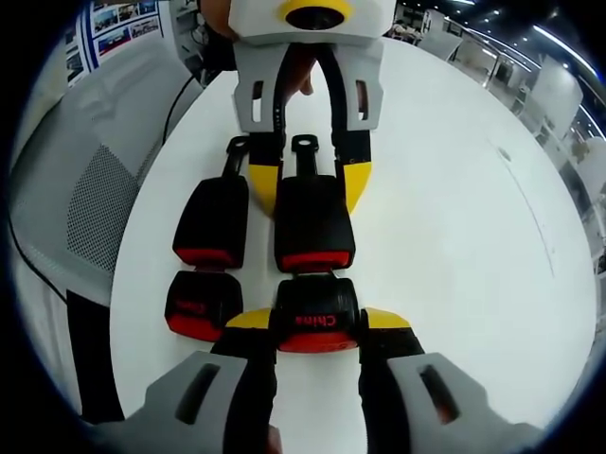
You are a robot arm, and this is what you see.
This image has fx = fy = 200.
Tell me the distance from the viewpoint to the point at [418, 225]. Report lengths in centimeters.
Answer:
16.3 centimeters
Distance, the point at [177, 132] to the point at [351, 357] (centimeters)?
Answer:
34.7 centimeters
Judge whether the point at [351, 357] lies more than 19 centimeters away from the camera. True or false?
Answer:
False
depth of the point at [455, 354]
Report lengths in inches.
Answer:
4.1 inches
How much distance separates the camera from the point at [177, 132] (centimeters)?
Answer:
23.5 centimeters
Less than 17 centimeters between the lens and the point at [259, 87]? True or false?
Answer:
True
